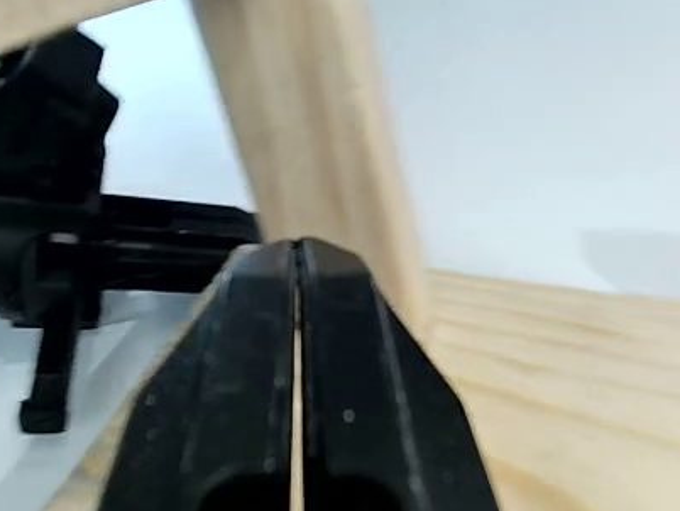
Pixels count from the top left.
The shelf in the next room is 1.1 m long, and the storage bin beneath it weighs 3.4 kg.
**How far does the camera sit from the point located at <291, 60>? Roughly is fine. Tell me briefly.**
Roughly 13 cm from the viewpoint.

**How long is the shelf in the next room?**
1.1 m

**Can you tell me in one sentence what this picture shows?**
A close-up from a gripper's camera shows its black jaws in front of pale wooden pieces, with a black mechanical-looking object on the left and a plain light background.

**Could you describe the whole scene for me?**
Two black gripper jaws point into the view from the bottom, with their tips together. Behind them a slanted, light wooden beam rises beside a flat wooden surface with visible grain, and a blurry black mechanical-looking object sits on the left. The background is a plain whitish-blue.

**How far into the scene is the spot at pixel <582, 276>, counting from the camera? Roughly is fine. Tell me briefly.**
Roughly 18 cm from the viewpoint.

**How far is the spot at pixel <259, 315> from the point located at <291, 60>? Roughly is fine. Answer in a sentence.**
They're about 9 cm apart.

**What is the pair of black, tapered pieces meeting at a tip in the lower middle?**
The gripper's jaws

